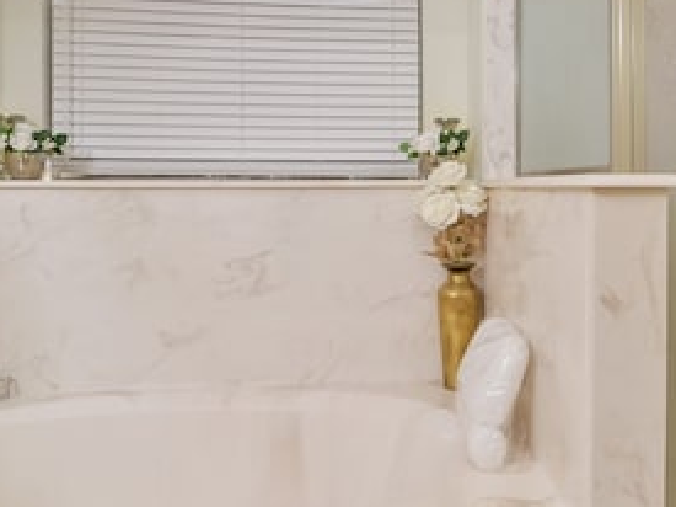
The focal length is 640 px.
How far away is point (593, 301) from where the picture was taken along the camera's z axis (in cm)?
105

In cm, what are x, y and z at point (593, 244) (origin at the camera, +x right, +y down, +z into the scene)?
(43, -2, 103)

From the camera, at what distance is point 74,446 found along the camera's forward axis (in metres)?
1.92

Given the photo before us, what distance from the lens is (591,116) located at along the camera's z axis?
1.44 m

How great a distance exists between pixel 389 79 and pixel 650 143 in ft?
3.75

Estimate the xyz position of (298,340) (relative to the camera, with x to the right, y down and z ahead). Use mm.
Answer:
(-100, 254, 2066)

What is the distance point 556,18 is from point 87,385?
5.63ft

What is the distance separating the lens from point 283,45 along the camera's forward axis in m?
2.27

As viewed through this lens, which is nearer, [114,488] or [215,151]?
[114,488]

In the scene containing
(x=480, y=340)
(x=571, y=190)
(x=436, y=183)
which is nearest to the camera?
(x=571, y=190)

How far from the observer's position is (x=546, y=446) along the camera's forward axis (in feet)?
4.32

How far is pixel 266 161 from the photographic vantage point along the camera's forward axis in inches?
91.2

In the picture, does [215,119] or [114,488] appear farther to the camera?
[215,119]

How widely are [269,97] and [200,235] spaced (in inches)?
23.0

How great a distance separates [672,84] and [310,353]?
1303 millimetres

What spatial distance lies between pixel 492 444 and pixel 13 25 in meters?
2.03

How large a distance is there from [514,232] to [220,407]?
95cm

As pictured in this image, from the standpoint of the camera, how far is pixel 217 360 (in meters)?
2.08

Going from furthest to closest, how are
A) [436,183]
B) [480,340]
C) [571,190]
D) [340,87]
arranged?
[340,87] → [436,183] → [480,340] → [571,190]

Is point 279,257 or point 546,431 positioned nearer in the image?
point 546,431

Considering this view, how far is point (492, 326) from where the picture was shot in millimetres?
1498

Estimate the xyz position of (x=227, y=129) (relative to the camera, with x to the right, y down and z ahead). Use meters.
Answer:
(-0.37, -0.44, 2.30)

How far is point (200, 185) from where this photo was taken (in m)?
1.99
